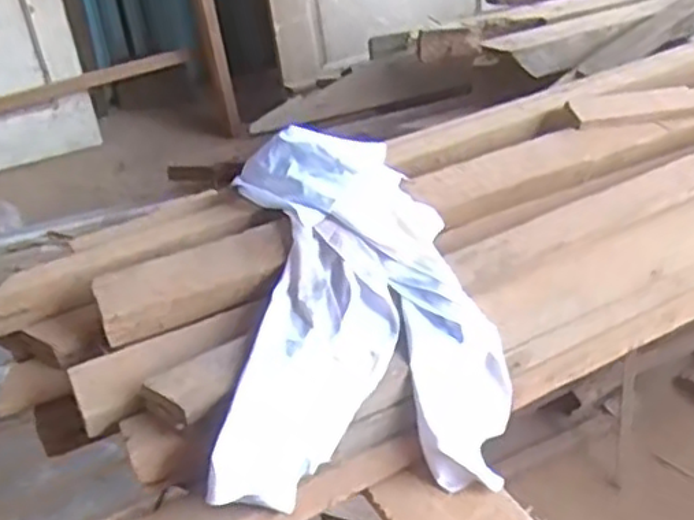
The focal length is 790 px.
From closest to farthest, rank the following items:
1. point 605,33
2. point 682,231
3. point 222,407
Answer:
1. point 222,407
2. point 682,231
3. point 605,33

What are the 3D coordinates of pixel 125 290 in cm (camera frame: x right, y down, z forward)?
(-21.1, 2.9, 75.4)

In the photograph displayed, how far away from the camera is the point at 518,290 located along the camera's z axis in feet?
2.549

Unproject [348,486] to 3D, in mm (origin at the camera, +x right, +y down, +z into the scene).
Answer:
(1, 209, 728)

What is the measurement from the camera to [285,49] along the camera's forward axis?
8.945ft

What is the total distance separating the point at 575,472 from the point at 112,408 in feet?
4.240

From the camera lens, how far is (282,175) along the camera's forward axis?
2.904 ft

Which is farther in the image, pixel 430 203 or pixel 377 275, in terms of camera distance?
pixel 430 203

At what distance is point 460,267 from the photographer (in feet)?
2.598

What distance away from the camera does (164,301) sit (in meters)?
0.755

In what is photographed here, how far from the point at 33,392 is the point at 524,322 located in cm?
48.3

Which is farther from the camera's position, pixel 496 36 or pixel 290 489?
pixel 496 36

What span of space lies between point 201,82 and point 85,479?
1663 millimetres

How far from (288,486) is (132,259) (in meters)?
0.288

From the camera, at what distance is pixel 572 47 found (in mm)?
1722

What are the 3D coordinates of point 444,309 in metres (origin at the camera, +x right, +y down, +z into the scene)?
(0.092, 0.047, 0.745)

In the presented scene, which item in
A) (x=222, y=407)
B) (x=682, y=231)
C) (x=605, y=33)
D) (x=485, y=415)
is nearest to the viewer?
(x=222, y=407)

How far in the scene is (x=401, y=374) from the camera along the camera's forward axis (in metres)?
0.703

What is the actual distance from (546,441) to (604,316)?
3.454 feet

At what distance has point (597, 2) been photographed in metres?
1.939

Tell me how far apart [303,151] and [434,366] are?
0.312 m

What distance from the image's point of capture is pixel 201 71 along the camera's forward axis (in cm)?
283.8
